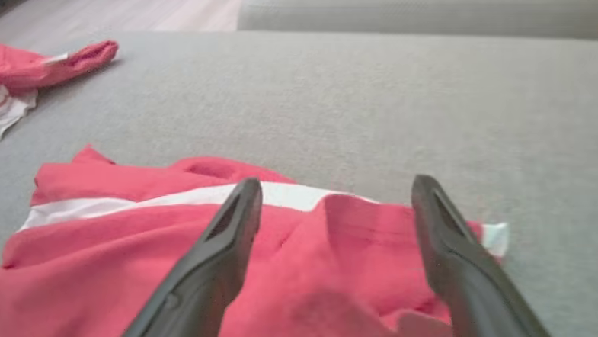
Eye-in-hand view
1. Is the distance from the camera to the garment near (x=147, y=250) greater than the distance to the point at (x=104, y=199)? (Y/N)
N
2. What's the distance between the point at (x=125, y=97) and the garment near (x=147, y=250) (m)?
My estimate is 0.251 metres.
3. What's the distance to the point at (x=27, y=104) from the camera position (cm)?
40.5 centimetres from the camera.
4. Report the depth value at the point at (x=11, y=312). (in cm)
The point at (x=11, y=312) sits about 18.9 centimetres away.
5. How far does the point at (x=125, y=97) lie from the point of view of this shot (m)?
About 0.380 metres.
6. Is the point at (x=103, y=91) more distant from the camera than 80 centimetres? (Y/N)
N
